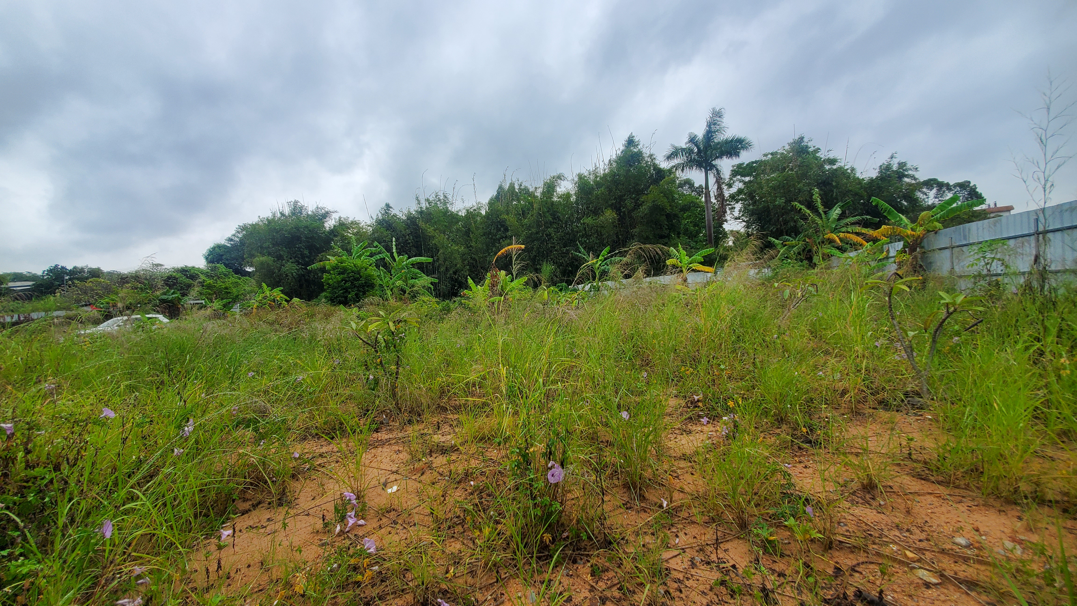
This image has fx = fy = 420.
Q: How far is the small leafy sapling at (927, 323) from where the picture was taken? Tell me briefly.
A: The distance between the lens and the small leafy sapling at (927, 323) is 4.53 metres.
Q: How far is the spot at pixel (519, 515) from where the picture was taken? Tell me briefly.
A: The distance between the lens and the spot at pixel (519, 515) is 3.65 metres.
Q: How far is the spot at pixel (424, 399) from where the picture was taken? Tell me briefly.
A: The distance between the lens and the spot at pixel (424, 399) is 4.95 metres.
